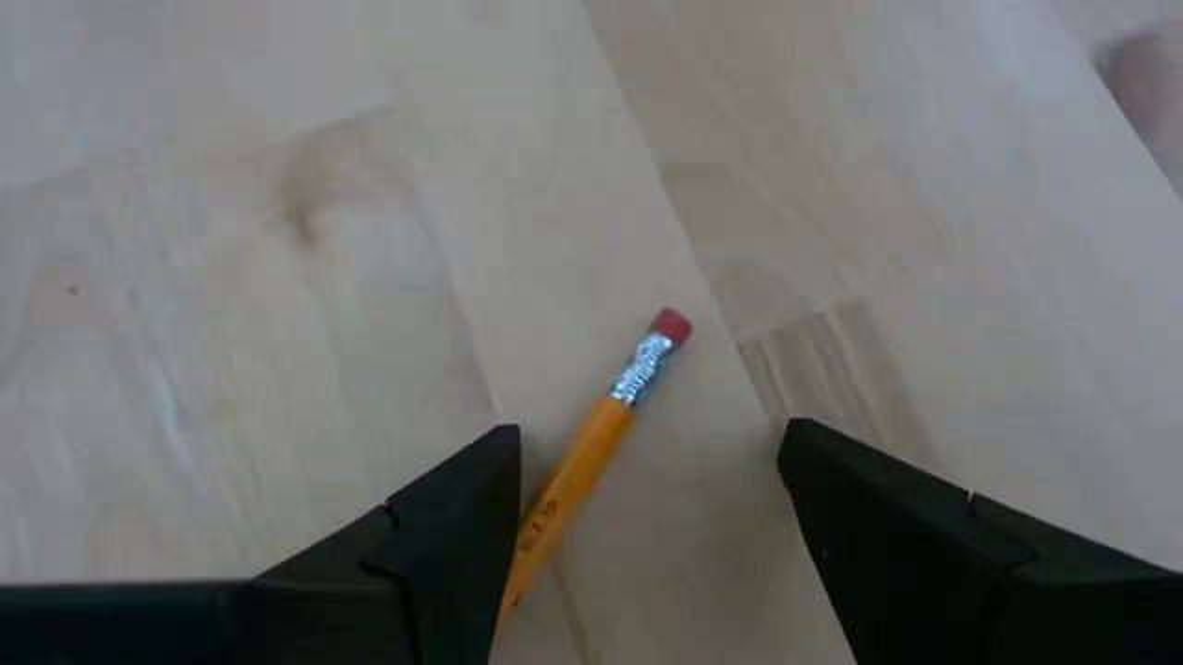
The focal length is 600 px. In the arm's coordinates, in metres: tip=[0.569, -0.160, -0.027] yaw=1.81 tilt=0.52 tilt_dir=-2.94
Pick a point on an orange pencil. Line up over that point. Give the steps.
Orange pencil: at (594, 435)
Where the gripper would land: (651, 443)
Gap right in the image ≈ -0.011 m
Gap up in the image ≈ 0.002 m
Image right, in the arm's axes = (cos(yaw), sin(yaw)) = (cos(1.81), sin(1.81)) = (-0.237, 0.972)
Image up, in the arm's axes = (-sin(yaw), cos(yaw)) = (-0.972, -0.237)
Move = gap right × image right + gap up × image up = -0.011 × (-0.237, 0.972) + 0.002 × (-0.972, -0.237) = (0.001, -0.011) m
Target = tip + move = (0.569, -0.160) + (0.001, -0.011) = (0.570, -0.171) m
Distance to move = √(0.001² + (-0.011)²) = 0.011 m
Lined up already (within 0.02 m)? 0.011 < 0.02, so yes
